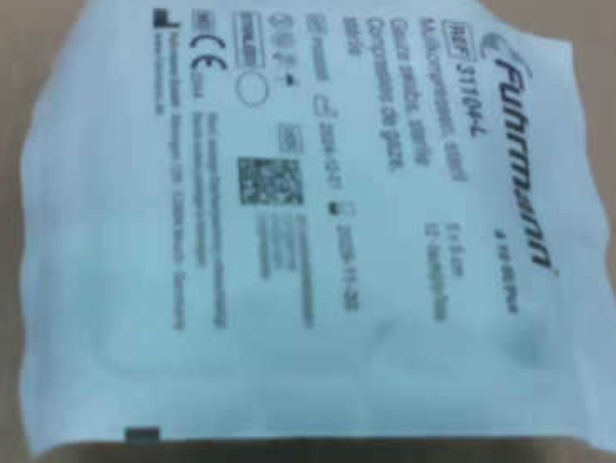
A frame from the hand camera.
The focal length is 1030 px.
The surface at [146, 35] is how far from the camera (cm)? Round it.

15

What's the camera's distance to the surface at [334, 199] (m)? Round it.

0.13

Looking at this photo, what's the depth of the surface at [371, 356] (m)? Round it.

0.12

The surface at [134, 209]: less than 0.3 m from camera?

yep

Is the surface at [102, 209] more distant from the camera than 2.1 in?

yep

